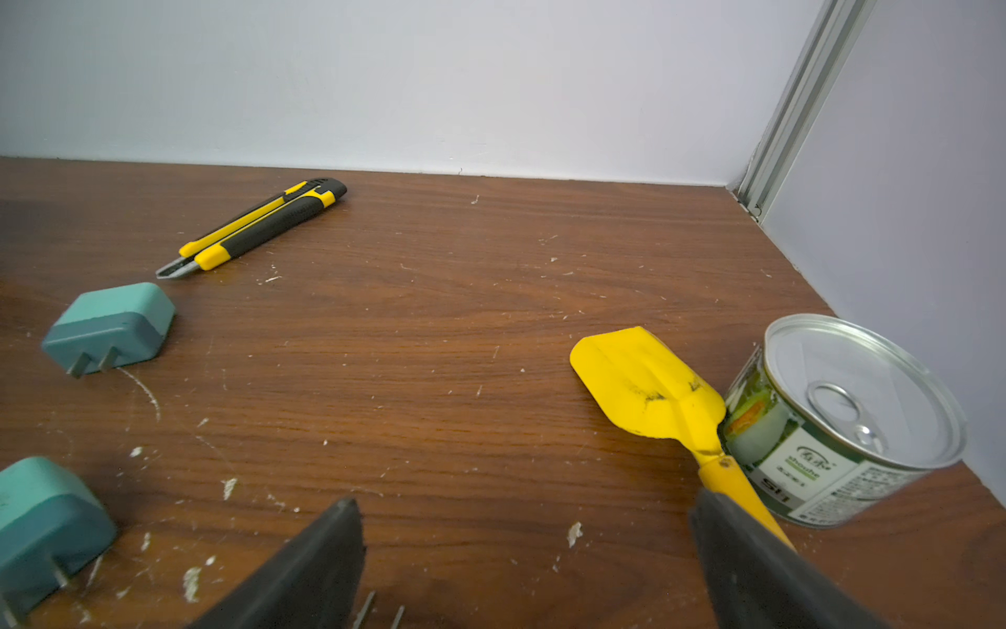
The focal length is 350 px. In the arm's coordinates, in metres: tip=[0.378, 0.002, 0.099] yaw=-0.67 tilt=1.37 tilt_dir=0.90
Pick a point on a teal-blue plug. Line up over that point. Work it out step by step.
Teal-blue plug: pixel (110, 331)
Where the gripper would land: (517, 611)
Gap right in the image: about -0.248 m
Gap up in the image: about 0.115 m
Image right, in the arm's axes = (cos(yaw), sin(yaw)) = (cos(-0.67), sin(-0.67)) = (0.784, -0.621)
Image up, in the arm's axes = (-sin(yaw), cos(yaw)) = (0.621, 0.784)
Move = gap right * image right + gap up * image up = -0.248 * (0.784, -0.621) + 0.115 * (0.621, 0.784) = (-0.123, 0.244) m
Goal = tip + move = (0.378, 0.002) + (-0.123, 0.244) = (0.255, 0.246) m
Distance to move = sqrt((-0.123)^2 + 0.244^2) = 0.273 m
Lined up already (within 0.02 m)? 0.273 >= 0.02, so no
